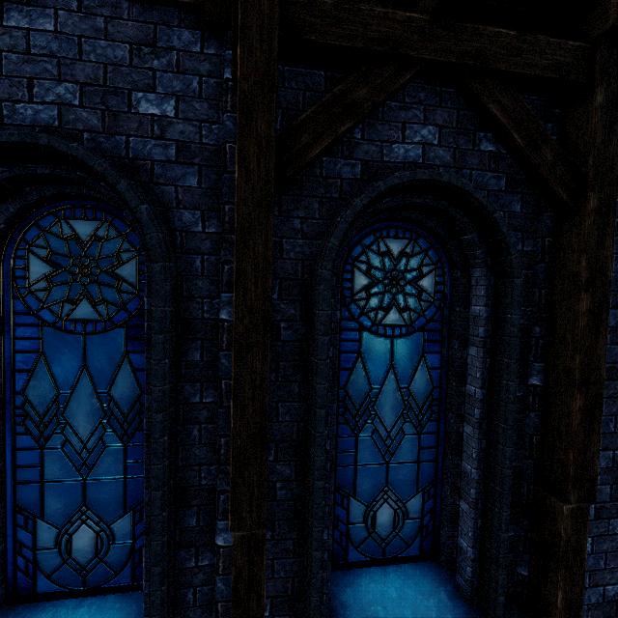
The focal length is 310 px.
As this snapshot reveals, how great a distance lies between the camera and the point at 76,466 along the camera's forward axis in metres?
2.89

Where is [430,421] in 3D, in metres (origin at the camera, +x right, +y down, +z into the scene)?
(1.33, 1.24, 3.40)

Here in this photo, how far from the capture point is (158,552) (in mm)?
2371

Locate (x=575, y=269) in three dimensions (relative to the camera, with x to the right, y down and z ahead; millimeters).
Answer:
(2359, -346, 2730)

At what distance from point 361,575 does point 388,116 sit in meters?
4.58

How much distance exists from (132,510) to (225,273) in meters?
2.49

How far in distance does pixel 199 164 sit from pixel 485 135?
8.62 feet

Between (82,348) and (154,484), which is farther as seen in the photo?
(82,348)

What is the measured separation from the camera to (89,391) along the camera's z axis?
2.87 m

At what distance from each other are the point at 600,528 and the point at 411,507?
6.53ft

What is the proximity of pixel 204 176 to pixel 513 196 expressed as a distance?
2.87 m

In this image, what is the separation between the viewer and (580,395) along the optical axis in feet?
8.83

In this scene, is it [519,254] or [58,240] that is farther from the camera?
[519,254]

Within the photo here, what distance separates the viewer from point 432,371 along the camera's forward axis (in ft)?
11.1

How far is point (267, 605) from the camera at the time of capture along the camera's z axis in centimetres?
281

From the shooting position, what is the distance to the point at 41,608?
112 inches

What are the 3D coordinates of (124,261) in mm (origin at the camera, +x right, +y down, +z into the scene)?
(-1716, -444, 2867)

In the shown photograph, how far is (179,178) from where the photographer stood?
2.53 meters

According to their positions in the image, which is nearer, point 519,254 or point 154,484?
point 154,484

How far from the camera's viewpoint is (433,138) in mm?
2836

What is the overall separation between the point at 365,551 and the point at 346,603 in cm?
48
